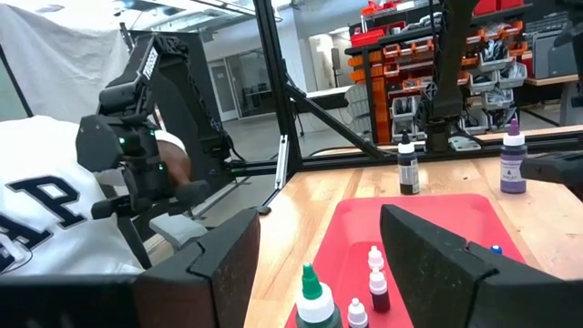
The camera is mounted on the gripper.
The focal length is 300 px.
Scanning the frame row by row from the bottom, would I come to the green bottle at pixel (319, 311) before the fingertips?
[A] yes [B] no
A
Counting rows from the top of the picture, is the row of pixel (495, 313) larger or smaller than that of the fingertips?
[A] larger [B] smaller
A
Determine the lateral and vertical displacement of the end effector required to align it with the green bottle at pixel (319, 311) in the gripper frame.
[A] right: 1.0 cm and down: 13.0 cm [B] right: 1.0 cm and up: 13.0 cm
A
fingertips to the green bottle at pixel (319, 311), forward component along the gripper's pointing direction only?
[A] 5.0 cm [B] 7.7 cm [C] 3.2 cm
B
